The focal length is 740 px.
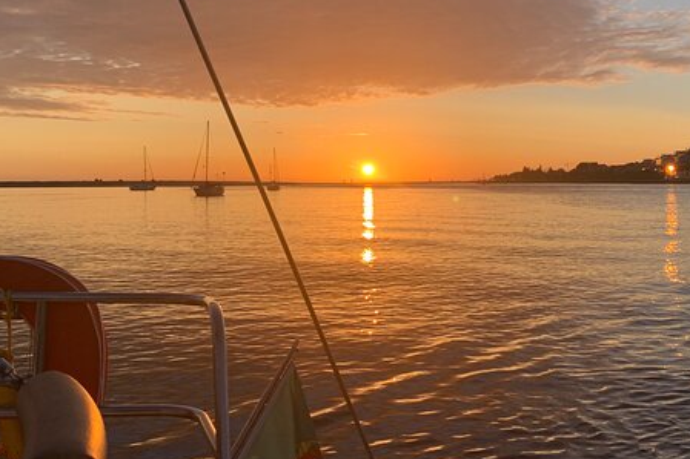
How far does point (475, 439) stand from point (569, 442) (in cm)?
130

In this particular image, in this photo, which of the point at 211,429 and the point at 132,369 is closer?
the point at 211,429

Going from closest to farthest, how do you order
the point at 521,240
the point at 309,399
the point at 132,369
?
the point at 309,399, the point at 132,369, the point at 521,240

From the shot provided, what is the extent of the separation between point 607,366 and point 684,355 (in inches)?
80.7

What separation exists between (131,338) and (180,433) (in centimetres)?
740

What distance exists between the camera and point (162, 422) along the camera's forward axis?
1169 cm

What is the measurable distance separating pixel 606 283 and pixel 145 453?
843 inches

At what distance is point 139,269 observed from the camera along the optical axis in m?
34.0

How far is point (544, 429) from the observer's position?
10.9 meters

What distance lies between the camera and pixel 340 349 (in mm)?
16970

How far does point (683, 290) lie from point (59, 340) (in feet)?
80.3

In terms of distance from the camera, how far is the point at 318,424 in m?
11.5

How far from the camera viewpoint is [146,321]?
66.2 feet

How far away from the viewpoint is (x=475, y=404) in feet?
39.8

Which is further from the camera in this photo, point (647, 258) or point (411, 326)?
point (647, 258)

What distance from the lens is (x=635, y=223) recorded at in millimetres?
68250

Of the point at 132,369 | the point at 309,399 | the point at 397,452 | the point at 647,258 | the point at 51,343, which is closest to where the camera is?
the point at 51,343

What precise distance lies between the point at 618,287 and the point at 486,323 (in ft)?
29.7

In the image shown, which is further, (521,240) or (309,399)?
(521,240)

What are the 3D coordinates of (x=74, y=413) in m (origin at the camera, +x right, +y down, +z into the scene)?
(-0.74, 0.50, 2.12)

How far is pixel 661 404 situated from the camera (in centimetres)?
1172

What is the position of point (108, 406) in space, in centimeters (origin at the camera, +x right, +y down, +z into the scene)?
(-120, 90, 394)

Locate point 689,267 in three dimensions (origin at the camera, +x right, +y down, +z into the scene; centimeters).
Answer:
(1550, 175, 3213)
